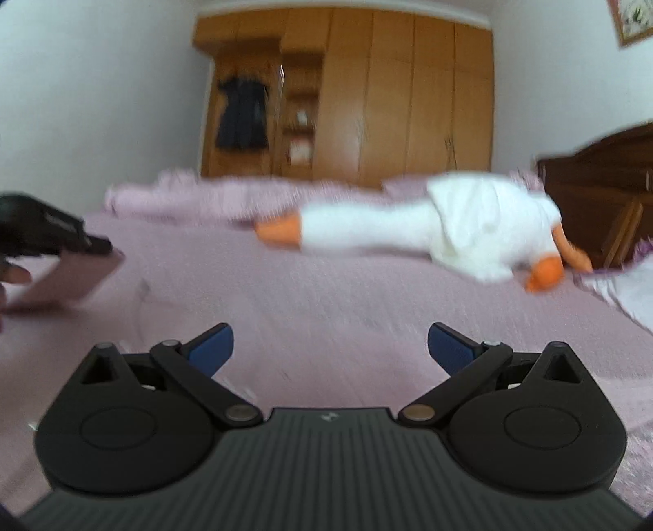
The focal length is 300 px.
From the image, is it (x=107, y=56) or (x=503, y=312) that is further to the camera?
(x=107, y=56)

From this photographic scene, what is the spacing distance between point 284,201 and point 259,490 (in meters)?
0.95

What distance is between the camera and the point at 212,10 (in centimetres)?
238.5

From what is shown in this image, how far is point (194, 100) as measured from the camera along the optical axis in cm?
292.7

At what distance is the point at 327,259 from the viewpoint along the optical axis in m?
0.65

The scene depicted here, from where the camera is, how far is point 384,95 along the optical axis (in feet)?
8.03

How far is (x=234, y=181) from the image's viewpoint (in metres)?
0.97

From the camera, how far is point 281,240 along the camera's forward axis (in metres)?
0.69

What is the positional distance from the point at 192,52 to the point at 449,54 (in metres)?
2.74

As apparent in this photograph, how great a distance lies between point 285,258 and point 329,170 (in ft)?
7.14

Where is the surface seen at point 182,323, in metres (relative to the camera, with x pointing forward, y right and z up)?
(0.308, -0.168, -0.074)

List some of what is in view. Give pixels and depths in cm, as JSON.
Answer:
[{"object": "bed", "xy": [367, 294], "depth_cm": 47.0}, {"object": "plush goose", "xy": [429, 229], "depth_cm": 72.5}]

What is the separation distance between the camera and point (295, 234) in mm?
678

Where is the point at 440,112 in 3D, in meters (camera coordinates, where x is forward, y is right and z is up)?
(2.437, 0.990, 1.323)

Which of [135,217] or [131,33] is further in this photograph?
[131,33]

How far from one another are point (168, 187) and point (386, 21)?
254.6 cm

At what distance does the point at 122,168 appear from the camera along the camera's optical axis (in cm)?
211.7

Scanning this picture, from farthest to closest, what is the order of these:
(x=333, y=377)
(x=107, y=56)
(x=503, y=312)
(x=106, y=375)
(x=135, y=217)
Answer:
1. (x=107, y=56)
2. (x=135, y=217)
3. (x=503, y=312)
4. (x=333, y=377)
5. (x=106, y=375)
